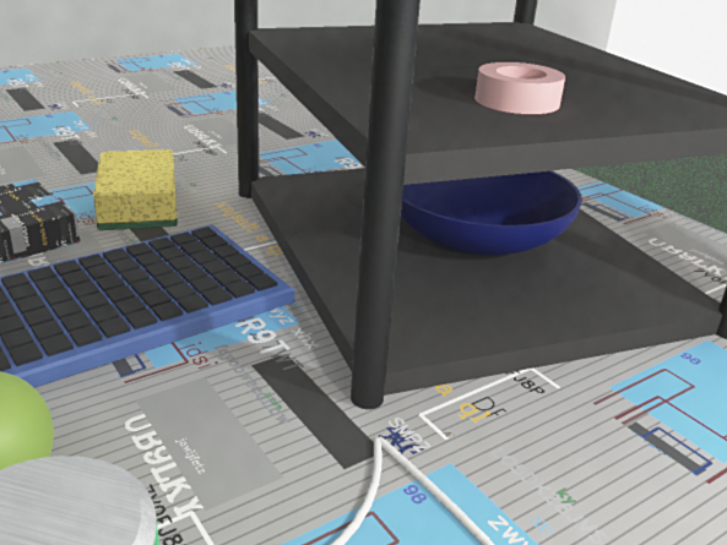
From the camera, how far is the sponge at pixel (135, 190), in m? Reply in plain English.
That's 0.631 m.

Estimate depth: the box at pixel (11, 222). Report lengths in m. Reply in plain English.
About 0.581 m.

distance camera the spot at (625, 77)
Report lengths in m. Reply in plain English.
I'd estimate 0.557 m.

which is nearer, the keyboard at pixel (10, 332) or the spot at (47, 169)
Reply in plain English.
The nearer one is the keyboard at pixel (10, 332).

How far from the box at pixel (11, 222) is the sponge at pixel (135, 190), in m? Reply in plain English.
Around 0.104 m.

